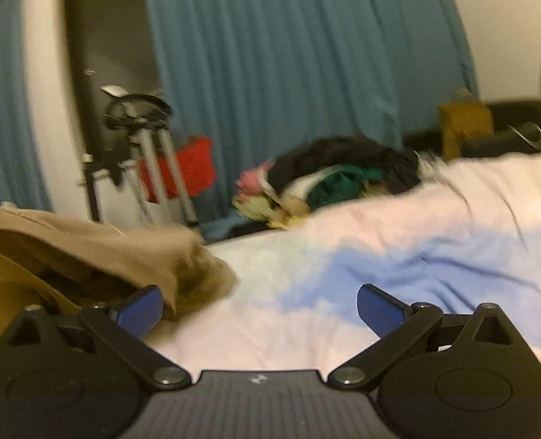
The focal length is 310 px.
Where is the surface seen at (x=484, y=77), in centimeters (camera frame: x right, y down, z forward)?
(127.1, -83.1, 133.1)

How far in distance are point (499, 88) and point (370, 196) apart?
114.0 centimetres

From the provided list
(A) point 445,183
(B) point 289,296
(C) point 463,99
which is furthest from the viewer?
(C) point 463,99

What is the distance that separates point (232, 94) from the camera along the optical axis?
4.543 ft

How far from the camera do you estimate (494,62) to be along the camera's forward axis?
1197 mm

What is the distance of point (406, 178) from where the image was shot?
40.31 inches

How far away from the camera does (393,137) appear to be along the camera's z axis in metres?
1.406

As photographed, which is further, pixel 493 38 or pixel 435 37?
pixel 435 37

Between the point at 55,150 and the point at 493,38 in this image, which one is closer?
the point at 493,38

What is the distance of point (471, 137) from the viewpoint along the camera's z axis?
1210mm

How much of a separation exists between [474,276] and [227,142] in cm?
132.7

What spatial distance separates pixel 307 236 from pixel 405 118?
131.4 centimetres

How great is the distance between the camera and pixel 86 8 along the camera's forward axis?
134.4 centimetres

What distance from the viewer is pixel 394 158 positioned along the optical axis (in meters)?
1.085

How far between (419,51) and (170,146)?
1.408 m

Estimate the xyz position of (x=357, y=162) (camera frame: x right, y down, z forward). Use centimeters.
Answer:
(32.5, -21.0, 109.0)

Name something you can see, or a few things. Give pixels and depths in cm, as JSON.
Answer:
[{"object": "bedspread", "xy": [378, 255], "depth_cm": 36.7}]

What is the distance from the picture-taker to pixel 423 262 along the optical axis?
32.4cm
